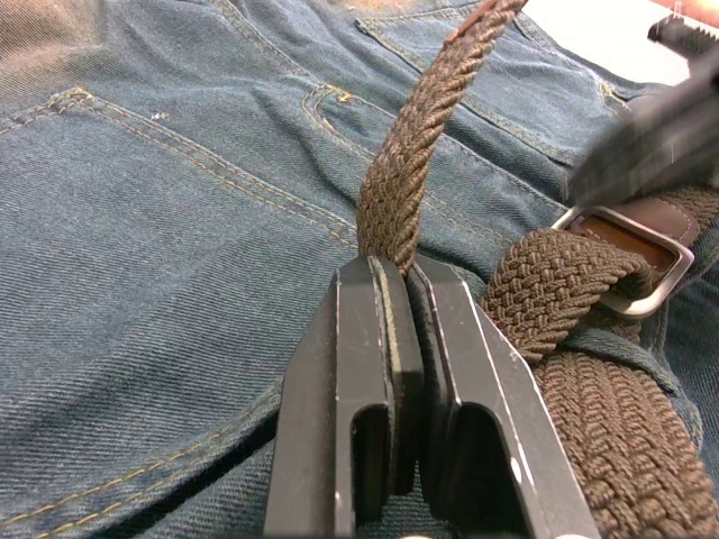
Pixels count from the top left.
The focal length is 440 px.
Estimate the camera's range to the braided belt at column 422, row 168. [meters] 0.085 meters
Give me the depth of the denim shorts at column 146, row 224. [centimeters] 16.0 centimeters
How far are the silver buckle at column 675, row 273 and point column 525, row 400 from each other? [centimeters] 11.6 centimeters
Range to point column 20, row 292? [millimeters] 135 millimeters
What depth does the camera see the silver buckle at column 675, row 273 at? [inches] 5.6 inches
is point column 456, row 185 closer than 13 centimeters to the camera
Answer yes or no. no
